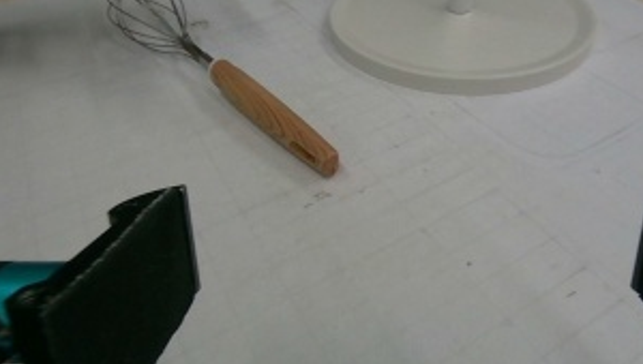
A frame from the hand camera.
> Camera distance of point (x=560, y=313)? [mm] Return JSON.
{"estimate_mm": 183}
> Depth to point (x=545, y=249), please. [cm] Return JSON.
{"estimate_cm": 20.7}
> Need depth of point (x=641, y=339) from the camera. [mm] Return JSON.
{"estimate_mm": 171}
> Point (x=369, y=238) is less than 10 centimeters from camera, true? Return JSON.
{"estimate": false}
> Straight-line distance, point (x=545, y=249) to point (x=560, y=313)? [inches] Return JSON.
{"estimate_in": 1.3}
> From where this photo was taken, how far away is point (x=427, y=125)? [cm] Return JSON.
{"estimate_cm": 28.1}
